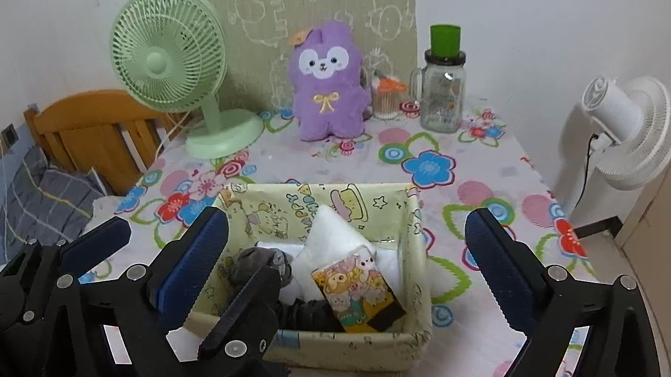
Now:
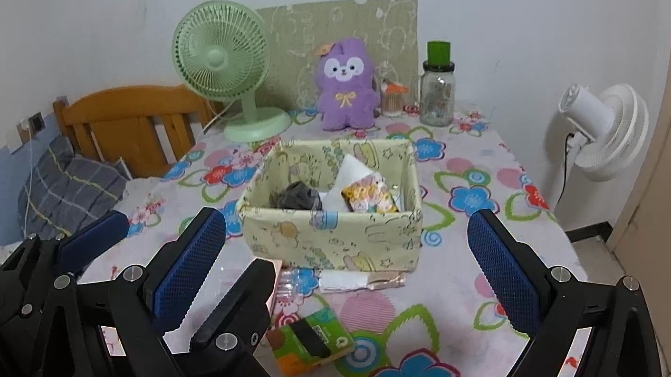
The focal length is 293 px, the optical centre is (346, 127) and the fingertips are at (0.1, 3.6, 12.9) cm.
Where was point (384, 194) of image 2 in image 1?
[373, 280]
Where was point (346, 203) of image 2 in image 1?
[320, 291]
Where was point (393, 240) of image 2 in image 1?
[386, 356]
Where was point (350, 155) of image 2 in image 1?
[327, 206]
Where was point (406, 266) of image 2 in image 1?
[405, 366]
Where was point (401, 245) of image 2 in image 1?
[397, 359]
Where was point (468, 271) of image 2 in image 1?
[486, 363]
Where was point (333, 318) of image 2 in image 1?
out of view
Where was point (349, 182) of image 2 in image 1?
[323, 255]
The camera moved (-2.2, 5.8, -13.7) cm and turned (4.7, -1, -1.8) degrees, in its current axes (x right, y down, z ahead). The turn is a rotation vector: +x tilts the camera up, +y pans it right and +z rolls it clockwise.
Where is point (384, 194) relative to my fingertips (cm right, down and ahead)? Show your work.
Same point in image 1: (373, 280)
Lens distortion: too large to triangulate
Depth: about 33.0 cm
Right of the camera: about 4.4 cm
Down from the camera: about 7.8 cm
From the fingertips = (right, down, depth) - fingertips = (4.4, 7.8, 33.0) - (0.1, 3.6, 12.9) = (4.3, 4.2, 20.1) cm
Would the fingertips close on that exact spot? no
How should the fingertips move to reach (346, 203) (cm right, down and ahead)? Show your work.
Same point in image 1: (320, 291)
Lens distortion: too large to triangulate
Depth: about 36.8 cm
Right of the camera: about 0.0 cm
Down from the camera: about 9.8 cm
From the fingertips = (right, down, depth) - fingertips = (0.0, 9.8, 36.8) - (0.1, 3.6, 12.9) = (-0.1, 6.2, 23.9) cm
Would the fingertips close on that exact spot? no
